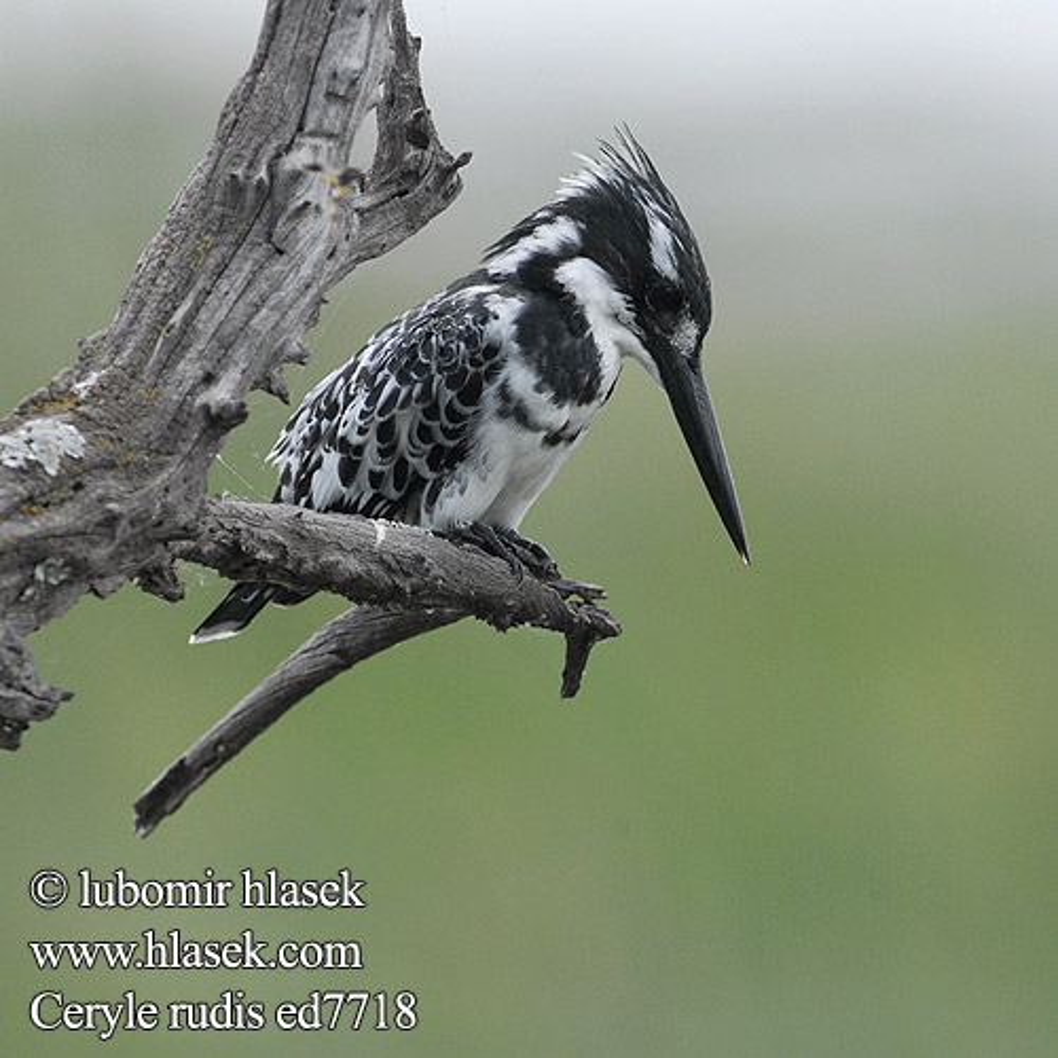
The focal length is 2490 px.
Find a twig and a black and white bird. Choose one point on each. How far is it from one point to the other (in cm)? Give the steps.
Twig: at (282, 695), depth: about 61.9 cm
Black and white bird: at (508, 375), depth: about 64.1 cm
Gap in the image plane: about 9.8 cm
Depth gap = 64.1 - 61.9 = 2.2 cm
Distance = sqrt(gap in the image plane^2 + depth gap^2) = sqrt(9.8^2 + 2.2^2) = 10.0 cm
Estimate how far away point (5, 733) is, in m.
0.481
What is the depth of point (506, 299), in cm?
64.8
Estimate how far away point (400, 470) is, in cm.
64.8
